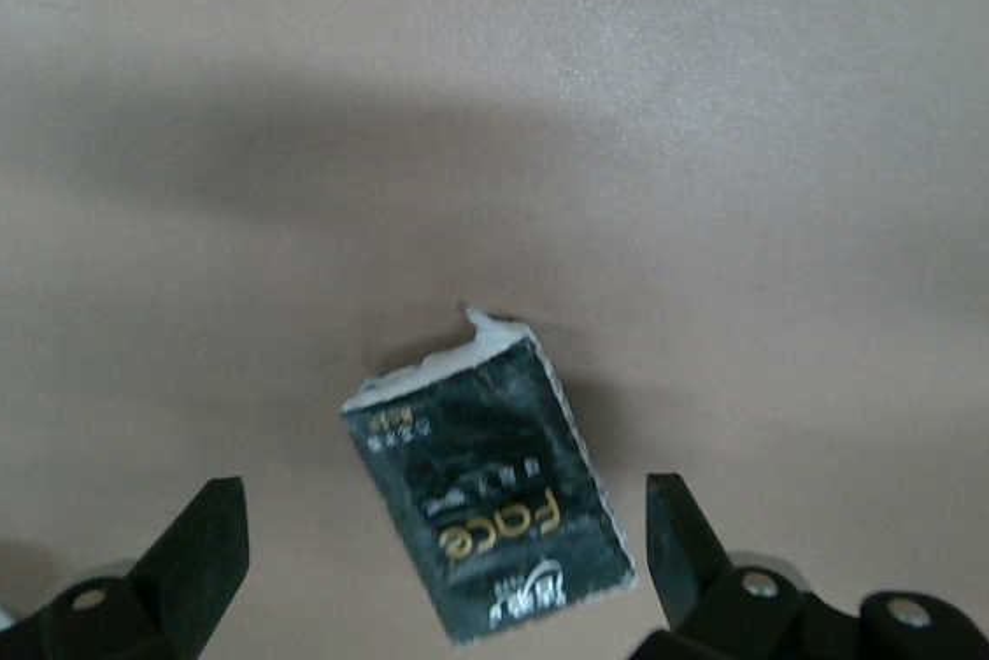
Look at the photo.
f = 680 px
Sideways and up-down adjustment to point the claw at the dark printed snack packet? A rough figure will do. Reply in plain English.
Answer:
Shift 6 mm right and 12 mm up.
